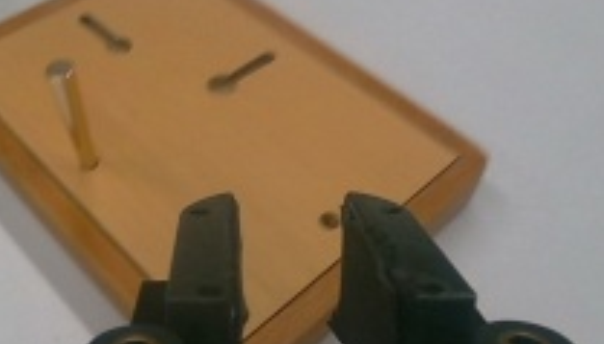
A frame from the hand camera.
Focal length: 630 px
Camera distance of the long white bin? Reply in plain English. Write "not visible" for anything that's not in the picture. not visible
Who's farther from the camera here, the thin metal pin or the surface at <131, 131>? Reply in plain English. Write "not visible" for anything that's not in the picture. The surface at <131, 131> is the farther one.
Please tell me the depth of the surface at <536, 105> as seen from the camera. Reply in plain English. Close to 26.4 centimetres.
